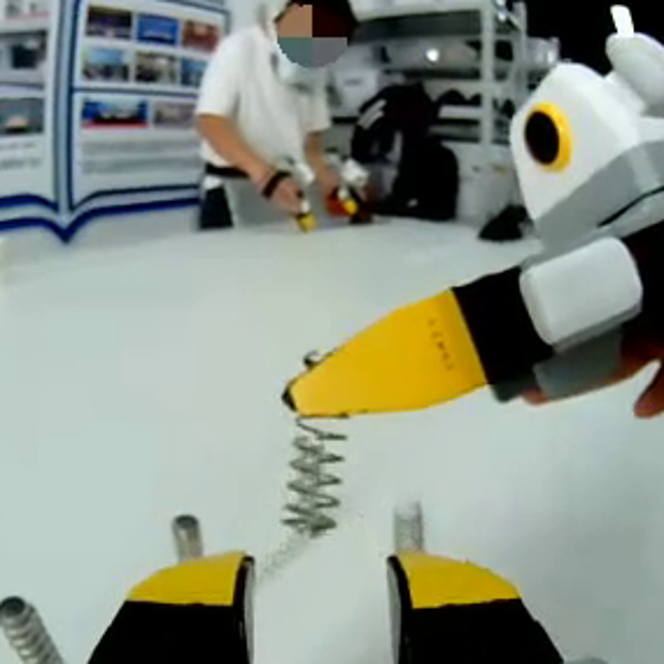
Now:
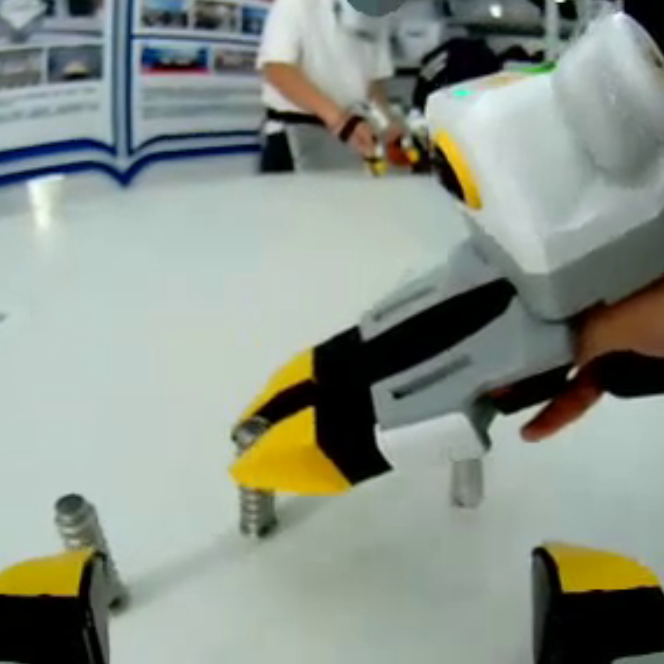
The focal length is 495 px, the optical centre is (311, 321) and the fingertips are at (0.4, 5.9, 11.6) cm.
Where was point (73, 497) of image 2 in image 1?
[15, 600]
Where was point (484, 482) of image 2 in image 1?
[424, 520]
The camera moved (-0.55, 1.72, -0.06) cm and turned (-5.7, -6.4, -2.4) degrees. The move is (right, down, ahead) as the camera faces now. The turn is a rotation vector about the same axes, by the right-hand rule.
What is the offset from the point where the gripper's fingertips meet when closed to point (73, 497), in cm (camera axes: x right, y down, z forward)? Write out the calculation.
In image 1: (15, 600)
Lens distortion: too large to triangulate
Estimated depth ≈ 14.8 cm
Right of the camera ≈ -8.2 cm
Down from the camera ≈ 6.0 cm
Offset = (right, down, depth) - fingertips = (-8.2, 6.0, 14.8) - (0.4, 5.9, 11.6) = (-8.6, 0.1, 3.2) cm
Is that point where the fingertips would close? no
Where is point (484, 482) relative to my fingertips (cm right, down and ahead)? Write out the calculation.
In image 1: (424, 520)
Lens distortion: too large to triangulate
Estimated depth ≈ 24.3 cm
Right of the camera ≈ 9.2 cm
Down from the camera ≈ 8.6 cm
Offset = (right, down, depth) - fingertips = (9.2, 8.6, 24.3) - (0.4, 5.9, 11.6) = (8.8, 2.7, 12.7) cm
Is that point where the fingertips would close? no
